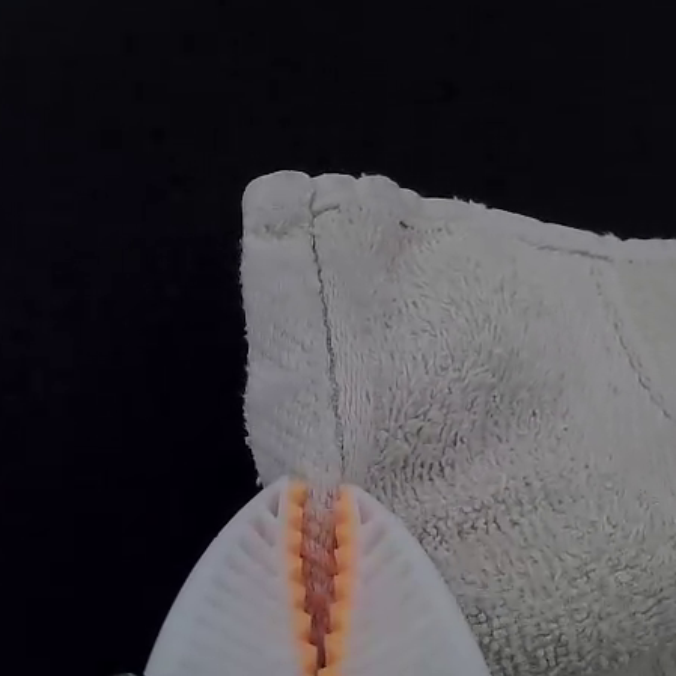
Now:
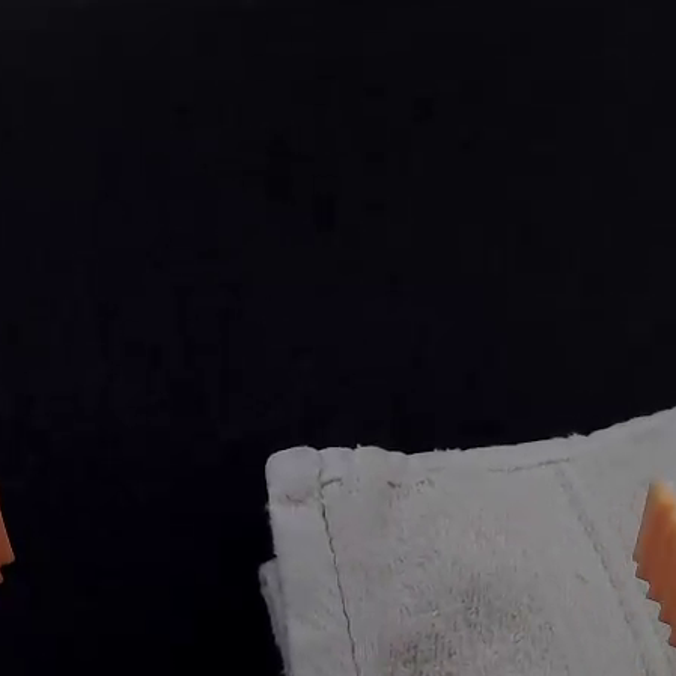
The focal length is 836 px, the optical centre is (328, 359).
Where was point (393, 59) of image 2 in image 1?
[410, 16]
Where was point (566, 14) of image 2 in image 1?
out of view
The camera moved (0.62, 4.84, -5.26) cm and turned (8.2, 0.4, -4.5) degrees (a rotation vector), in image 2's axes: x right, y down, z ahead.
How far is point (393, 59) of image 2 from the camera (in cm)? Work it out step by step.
In image 1: (410, 16)
Lens distortion: too large to triangulate
Depth by eye ≈ 31.8 cm
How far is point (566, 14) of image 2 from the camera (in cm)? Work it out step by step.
In image 1: out of view, so can't triangulate
Depth by eye ≈ 35.3 cm
